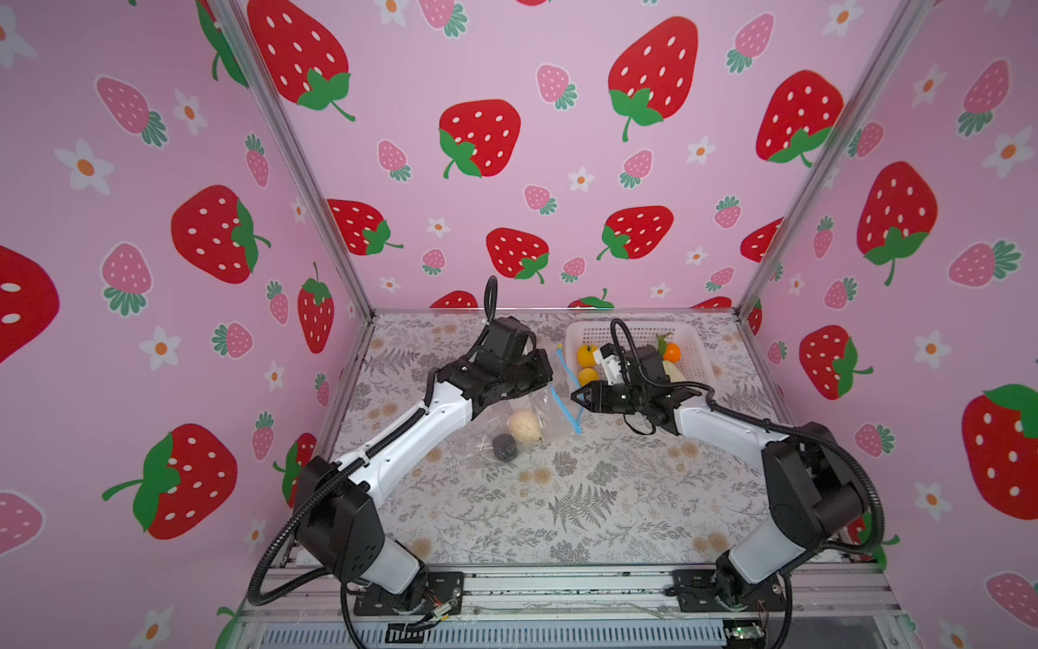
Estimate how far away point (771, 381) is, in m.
1.13
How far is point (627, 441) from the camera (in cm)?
96.1
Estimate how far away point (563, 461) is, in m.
0.93
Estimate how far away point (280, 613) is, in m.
0.75
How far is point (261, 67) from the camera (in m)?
0.76
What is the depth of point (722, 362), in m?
1.11
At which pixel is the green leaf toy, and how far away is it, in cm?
(663, 345), 106.7 cm
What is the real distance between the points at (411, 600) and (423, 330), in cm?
72.9
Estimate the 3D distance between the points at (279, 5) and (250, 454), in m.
0.83
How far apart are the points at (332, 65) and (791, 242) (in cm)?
114.6
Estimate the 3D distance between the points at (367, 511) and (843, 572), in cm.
92.5
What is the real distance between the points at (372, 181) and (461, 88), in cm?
31.0
